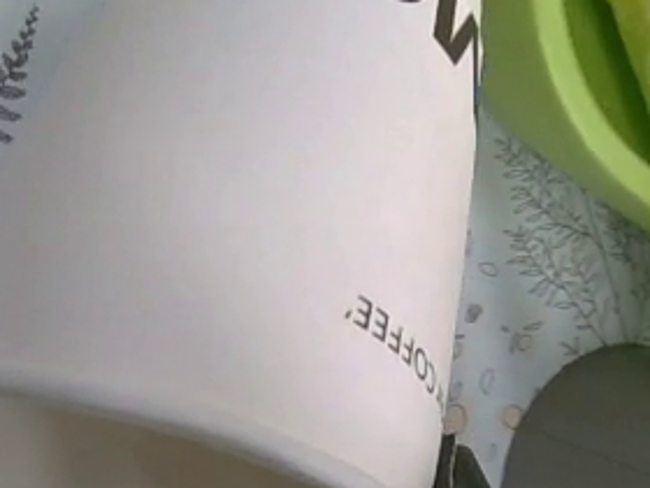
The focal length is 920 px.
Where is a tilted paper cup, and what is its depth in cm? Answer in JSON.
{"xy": [207, 224], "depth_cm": 10.1}
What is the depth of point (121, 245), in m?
0.098
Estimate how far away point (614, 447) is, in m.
0.283
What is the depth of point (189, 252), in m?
0.099
